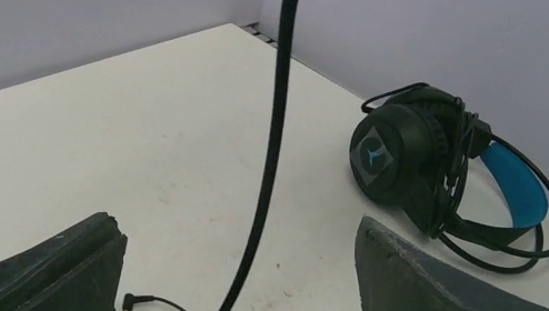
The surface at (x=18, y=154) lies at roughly 0.450 m from the camera.
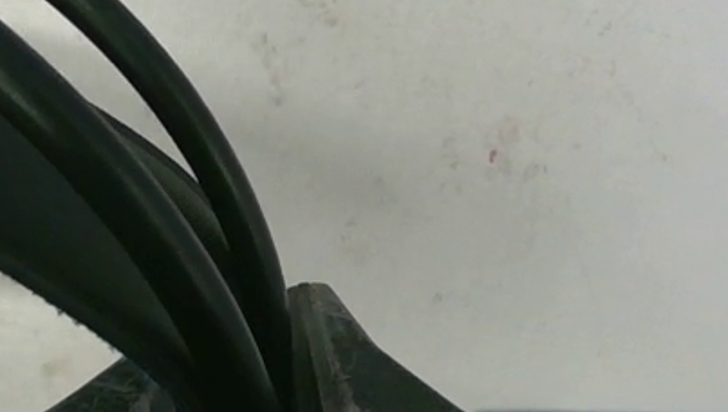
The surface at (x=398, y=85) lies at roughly 0.330 m from the camera.
